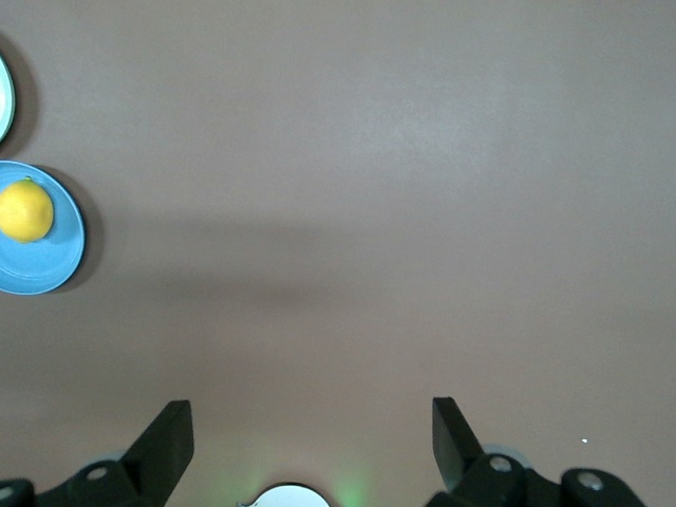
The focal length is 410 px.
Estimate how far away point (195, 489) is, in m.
0.71
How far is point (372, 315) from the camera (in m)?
0.63
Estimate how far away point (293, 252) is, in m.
0.61
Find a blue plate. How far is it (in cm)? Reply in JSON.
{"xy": [59, 254], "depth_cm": 61.6}
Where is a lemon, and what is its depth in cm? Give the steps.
Location: (24, 210)
Opposite edges: (26, 177), (26, 242)
Size in the image = 242 - 177 = 65 px
Physical size ~ 9.2 cm
Depth = focal length * physical size / size in the image = 410 * 9.2 / 65 = 58.0 cm
